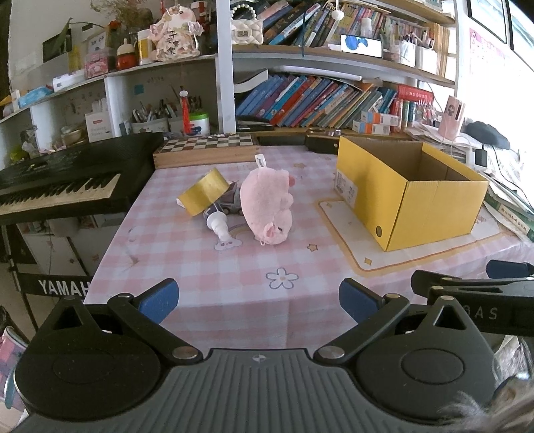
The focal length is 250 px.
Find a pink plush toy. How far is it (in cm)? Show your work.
Position in the image: (266, 199)
Edges: (263, 243), (268, 167)
Apparent size = sqrt((268 - 263)**2 + (243 - 167)**2) = 76 px
Actual size ~ 10.8 cm
Depth = focal length * actual size / apparent size = 250 * 10.8 / 76 = 35.5 cm
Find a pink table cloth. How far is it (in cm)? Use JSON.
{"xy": [247, 295], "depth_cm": 29.4}
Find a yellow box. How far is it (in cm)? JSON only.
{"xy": [410, 193], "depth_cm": 29.0}
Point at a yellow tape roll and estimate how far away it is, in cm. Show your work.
Position in the image: (199, 197)
Edges: (185, 208), (223, 177)
Apparent size = sqrt((223 - 185)**2 + (208 - 177)**2) = 49 px
Actual size ~ 8.2 cm
Depth = focal length * actual size / apparent size = 250 * 8.2 / 49 = 41.8 cm
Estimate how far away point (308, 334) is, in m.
0.334
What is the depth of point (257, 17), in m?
0.600
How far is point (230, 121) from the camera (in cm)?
74.1
